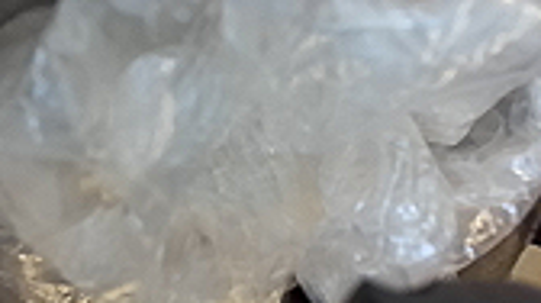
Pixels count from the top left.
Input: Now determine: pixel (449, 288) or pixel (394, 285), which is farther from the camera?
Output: Pixel (394, 285)
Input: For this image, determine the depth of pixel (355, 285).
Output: 12.9 cm
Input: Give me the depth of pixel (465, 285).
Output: 6.1 cm
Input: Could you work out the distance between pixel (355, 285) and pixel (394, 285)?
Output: 1.6 cm
